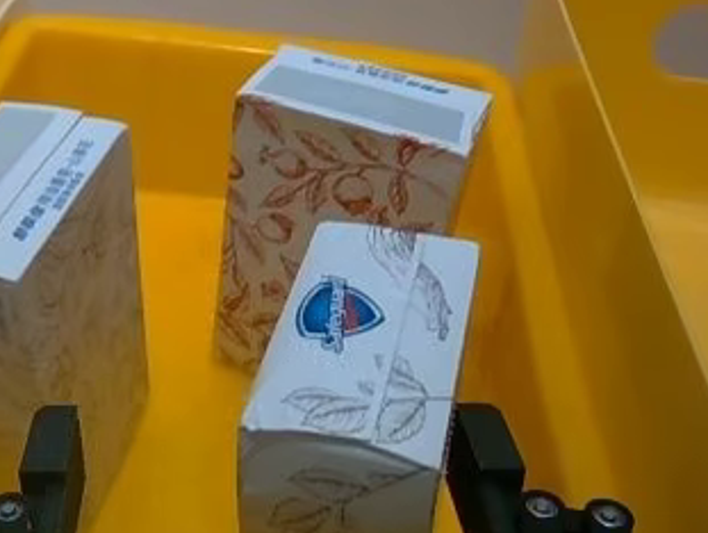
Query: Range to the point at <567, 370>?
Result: 217 mm
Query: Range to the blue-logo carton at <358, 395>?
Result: 156 mm
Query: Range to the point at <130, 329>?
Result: 243 mm
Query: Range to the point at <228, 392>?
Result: 285 mm
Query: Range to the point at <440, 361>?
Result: 165 mm
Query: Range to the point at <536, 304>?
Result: 235 mm
